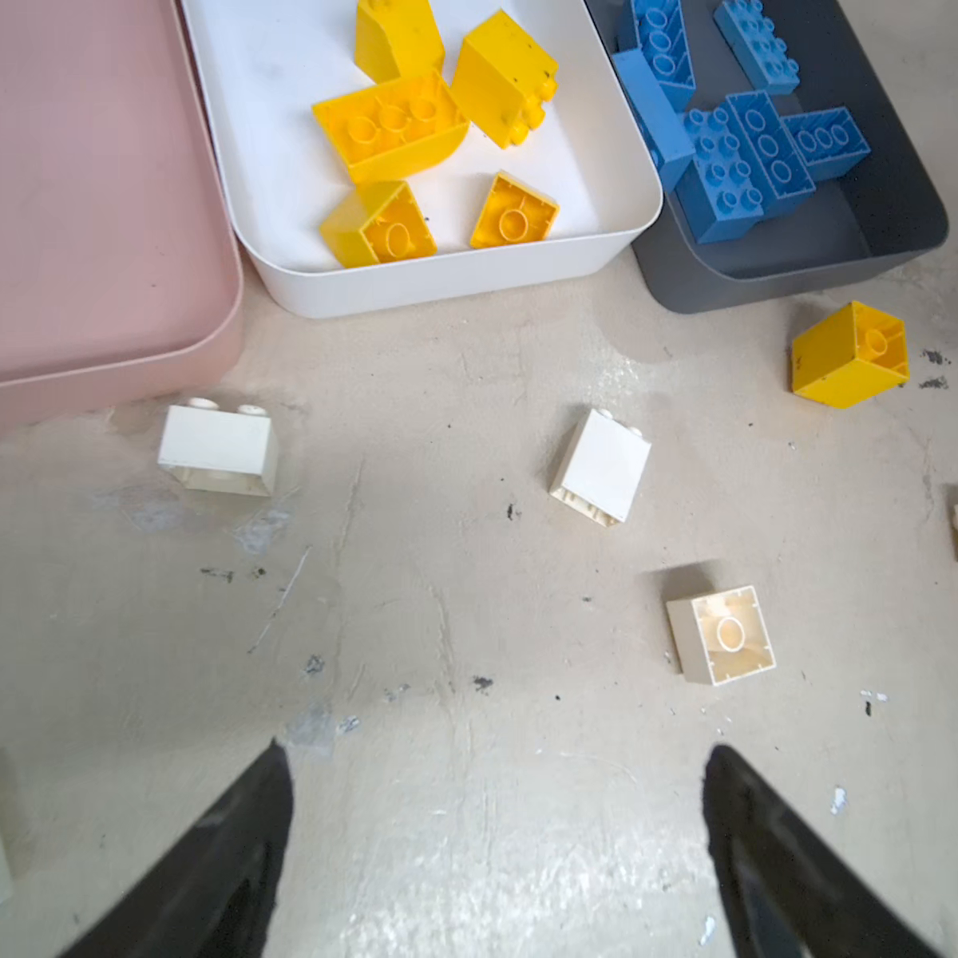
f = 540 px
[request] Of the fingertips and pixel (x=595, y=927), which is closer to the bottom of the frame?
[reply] Pixel (x=595, y=927)
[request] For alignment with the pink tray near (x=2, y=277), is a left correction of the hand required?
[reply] Yes
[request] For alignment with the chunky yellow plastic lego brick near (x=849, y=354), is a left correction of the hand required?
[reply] No
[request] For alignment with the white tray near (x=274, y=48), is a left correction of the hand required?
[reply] Yes
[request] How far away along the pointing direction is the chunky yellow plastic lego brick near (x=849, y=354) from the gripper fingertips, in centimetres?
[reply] 18.8 cm
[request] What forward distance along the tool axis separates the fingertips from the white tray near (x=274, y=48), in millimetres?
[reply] 257 mm
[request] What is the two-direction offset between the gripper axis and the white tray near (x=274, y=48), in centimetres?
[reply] 10.4 cm left, then 13.9 cm up
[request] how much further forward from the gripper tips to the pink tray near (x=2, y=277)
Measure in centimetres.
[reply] 15.0 cm
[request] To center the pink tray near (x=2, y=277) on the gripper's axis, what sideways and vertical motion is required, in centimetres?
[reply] 18.2 cm left, then 5.6 cm up
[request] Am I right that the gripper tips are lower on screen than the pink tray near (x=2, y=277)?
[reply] Yes
